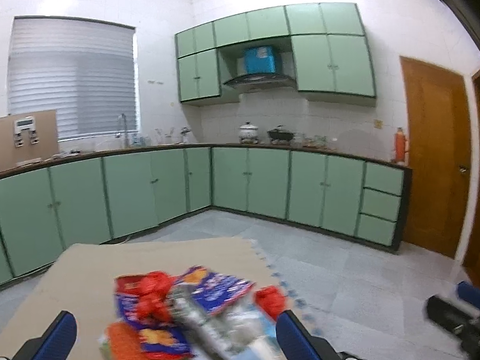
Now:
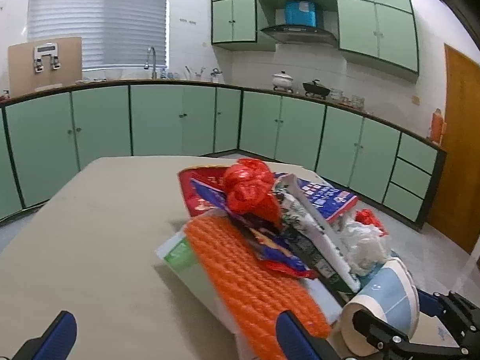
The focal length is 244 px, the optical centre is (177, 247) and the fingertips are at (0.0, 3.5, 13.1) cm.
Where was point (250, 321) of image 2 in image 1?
out of view
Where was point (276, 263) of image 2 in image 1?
[154, 353]
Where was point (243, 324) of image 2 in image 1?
out of view
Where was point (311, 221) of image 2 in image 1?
[194, 317]
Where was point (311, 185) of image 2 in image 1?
[217, 277]
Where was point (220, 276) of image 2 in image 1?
out of view
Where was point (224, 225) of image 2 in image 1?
[126, 329]
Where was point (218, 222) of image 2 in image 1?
[123, 327]
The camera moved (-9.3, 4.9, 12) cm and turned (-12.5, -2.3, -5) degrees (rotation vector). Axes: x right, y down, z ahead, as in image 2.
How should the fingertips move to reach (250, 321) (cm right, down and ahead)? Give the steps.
In image 1: out of view, so can't triangulate
Estimated depth ≈ 13.1 cm
Right of the camera ≈ 4.2 cm
Down from the camera ≈ 4.3 cm
Offset = (right, down, depth) - fingertips = (4.2, 4.3, 13.1) - (0.0, 3.5, 13.1) = (4.2, 0.8, 0.0) cm
Would the fingertips close on that exact spot? maybe
